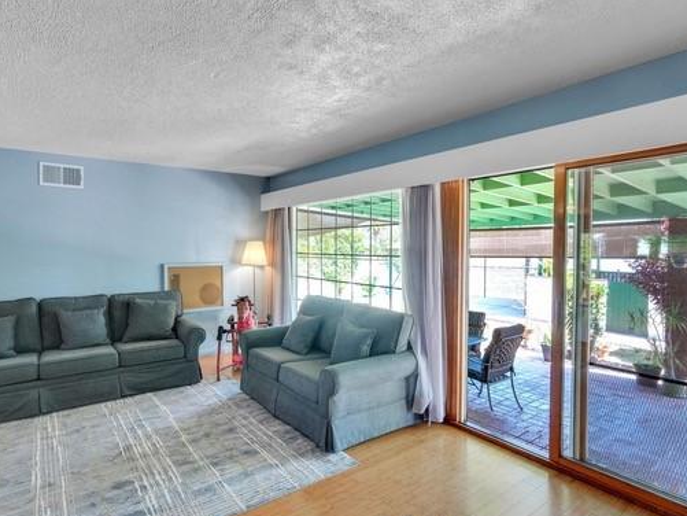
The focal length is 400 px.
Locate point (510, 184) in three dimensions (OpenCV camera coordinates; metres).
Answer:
(1.67, -0.74, 4.08)

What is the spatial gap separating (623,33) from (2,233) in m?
5.17

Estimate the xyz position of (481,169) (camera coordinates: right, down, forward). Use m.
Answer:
(1.00, -0.64, 2.94)

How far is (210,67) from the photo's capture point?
2159 millimetres

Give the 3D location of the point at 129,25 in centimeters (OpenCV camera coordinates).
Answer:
(-95, -103, 171)

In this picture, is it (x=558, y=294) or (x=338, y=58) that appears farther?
(x=558, y=294)

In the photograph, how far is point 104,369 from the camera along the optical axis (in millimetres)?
3657

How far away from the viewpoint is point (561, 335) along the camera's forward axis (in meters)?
2.74

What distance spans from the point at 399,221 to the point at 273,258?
2.32m

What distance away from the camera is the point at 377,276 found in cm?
429

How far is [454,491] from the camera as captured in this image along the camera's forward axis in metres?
2.46

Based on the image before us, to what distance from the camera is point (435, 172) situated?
10.6 ft

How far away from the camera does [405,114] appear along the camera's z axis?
3008 mm

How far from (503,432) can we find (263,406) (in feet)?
6.73

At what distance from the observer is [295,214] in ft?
17.6

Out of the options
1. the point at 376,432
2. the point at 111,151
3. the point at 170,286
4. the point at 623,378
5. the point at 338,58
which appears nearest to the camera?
the point at 338,58

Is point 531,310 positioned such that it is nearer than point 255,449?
No

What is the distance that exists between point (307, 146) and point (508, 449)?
3.13 metres

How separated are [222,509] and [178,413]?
1442mm

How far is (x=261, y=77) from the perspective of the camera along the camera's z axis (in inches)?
90.5

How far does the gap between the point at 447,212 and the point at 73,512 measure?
3.19 m

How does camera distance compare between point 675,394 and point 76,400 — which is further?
point 76,400

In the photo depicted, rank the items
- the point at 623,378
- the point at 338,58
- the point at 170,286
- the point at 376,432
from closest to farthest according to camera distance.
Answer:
1. the point at 338,58
2. the point at 623,378
3. the point at 376,432
4. the point at 170,286
